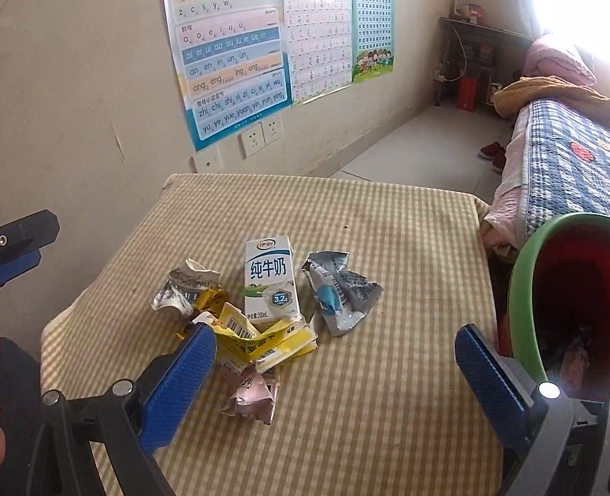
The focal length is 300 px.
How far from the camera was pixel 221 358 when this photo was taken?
0.774ft

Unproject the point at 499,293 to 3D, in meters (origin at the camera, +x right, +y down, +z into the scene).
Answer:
(0.245, 0.060, 0.313)

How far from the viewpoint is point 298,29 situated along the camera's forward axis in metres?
0.79

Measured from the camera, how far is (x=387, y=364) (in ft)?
0.85

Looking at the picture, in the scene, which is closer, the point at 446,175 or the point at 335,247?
the point at 335,247

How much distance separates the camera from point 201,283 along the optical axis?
32.5cm

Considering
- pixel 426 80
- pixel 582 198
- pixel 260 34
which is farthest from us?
pixel 426 80

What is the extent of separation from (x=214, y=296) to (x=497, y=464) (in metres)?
0.32

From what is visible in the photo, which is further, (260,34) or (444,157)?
(444,157)

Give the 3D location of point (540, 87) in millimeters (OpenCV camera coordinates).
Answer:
(981, -695, 818)

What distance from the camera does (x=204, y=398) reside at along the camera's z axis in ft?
0.82

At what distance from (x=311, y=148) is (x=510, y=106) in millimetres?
941

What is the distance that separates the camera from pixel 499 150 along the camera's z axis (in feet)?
4.14

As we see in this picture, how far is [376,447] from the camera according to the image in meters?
0.20

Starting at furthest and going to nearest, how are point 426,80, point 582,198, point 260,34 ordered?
point 426,80
point 260,34
point 582,198

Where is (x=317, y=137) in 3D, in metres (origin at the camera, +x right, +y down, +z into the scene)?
(0.045, -0.449, 1.141)

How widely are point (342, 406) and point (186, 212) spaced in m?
0.38

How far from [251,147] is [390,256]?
70.9 cm

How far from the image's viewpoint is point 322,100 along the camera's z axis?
1.06m

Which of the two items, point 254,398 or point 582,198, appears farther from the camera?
point 582,198

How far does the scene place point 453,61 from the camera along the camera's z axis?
1.75 metres

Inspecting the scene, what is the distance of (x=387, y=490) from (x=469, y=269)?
0.26 m

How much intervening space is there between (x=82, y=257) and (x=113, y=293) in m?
0.37
